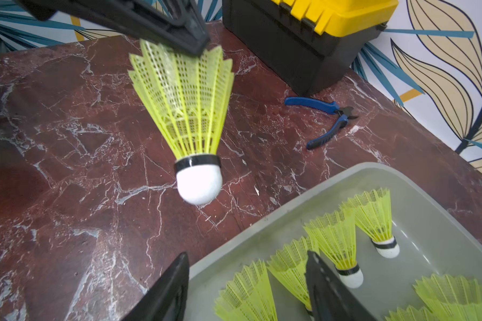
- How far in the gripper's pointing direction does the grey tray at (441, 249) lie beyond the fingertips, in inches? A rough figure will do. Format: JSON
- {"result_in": 4}
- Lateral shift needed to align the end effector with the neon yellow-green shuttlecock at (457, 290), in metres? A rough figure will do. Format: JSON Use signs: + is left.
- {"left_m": -0.25}
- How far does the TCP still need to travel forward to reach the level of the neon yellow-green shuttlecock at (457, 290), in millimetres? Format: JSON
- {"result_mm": 66}
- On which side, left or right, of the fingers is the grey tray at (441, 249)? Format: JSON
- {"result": "right"}
